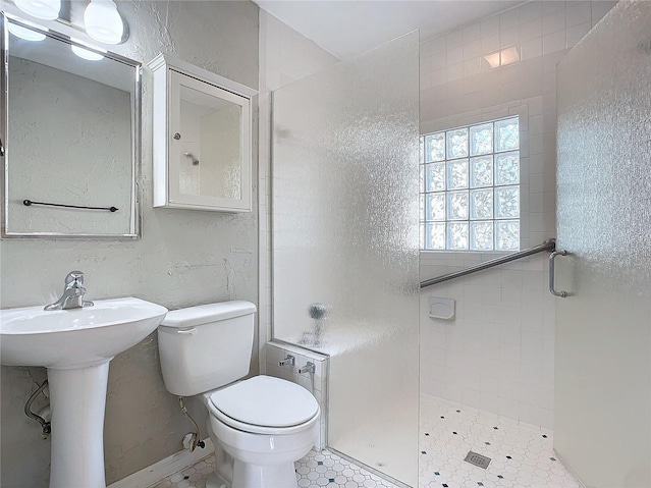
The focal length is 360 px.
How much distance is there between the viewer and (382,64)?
1.51 m

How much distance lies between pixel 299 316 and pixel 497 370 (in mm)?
1231

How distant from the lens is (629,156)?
1.22 m

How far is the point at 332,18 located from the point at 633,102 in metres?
1.59

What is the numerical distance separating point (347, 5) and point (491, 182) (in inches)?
51.7

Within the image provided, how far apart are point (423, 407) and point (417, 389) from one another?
967 millimetres

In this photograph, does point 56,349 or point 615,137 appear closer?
point 56,349

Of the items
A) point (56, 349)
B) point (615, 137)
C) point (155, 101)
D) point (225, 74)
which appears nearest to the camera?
point (56, 349)

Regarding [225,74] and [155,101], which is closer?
[155,101]

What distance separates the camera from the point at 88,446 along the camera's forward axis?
1.21 metres

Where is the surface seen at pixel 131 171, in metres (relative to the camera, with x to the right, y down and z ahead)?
(-0.80, -0.30, 1.50)

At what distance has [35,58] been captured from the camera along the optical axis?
1.28m

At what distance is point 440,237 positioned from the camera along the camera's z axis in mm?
2415

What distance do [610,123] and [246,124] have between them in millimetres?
1534

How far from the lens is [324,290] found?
5.91ft

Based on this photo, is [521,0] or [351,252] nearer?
[351,252]

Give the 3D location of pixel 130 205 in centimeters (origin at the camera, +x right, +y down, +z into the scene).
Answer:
(-80, -16, 149)

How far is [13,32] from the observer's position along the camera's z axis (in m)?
1.23

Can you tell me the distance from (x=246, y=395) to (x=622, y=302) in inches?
56.7

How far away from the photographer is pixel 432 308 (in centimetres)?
237

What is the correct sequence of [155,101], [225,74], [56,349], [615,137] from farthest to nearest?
[225,74] > [155,101] > [615,137] > [56,349]

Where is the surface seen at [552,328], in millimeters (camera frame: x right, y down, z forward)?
(1228, 457, 1946)

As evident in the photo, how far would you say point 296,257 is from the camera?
6.34 ft
